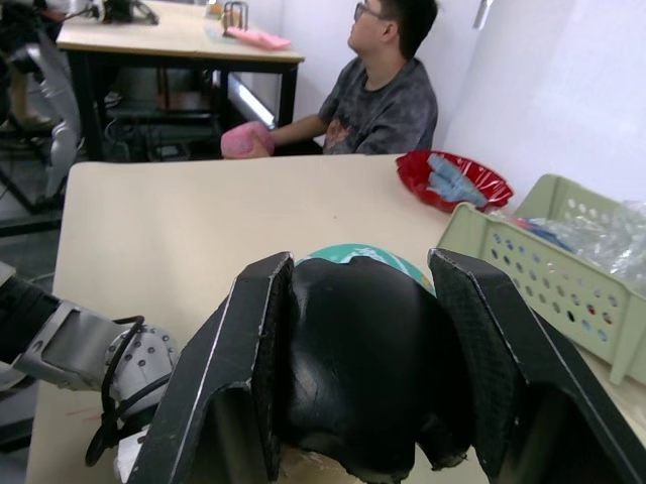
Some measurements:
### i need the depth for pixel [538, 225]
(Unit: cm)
approximately 63.6 cm

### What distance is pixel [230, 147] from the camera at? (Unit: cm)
approximately 123.7 cm

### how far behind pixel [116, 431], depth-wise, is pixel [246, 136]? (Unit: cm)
approximately 94.2 cm

